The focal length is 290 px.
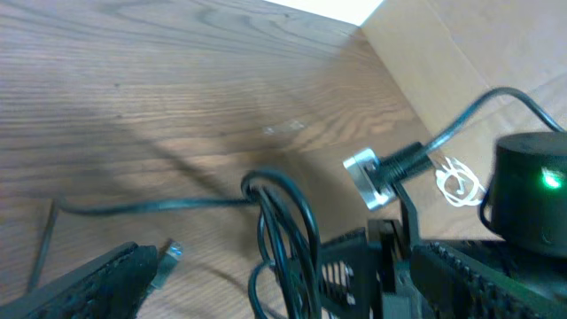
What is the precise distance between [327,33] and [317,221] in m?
0.51

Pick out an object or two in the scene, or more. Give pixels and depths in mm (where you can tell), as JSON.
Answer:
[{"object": "thin white cord", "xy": [456, 181]}, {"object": "silver plug", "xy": [368, 180], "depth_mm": 193}]

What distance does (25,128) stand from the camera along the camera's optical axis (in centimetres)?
24.6

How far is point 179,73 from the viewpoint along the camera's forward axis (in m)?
0.38

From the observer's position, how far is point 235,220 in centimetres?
32.0

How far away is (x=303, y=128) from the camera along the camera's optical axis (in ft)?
1.53

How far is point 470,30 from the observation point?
0.66 m

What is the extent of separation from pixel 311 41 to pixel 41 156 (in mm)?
540

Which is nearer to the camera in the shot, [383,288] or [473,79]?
[383,288]

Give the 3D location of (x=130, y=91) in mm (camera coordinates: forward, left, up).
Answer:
(321, 175, 77)

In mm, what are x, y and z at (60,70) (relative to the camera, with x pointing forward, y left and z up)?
(288, 228, 91)

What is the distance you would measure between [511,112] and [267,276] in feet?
2.15

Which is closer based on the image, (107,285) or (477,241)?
(107,285)

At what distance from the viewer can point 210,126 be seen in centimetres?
36.3

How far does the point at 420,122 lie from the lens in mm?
771

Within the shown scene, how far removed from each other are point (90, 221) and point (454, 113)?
0.77 metres

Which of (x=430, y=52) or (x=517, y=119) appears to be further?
(x=430, y=52)

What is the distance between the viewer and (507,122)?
0.64 metres
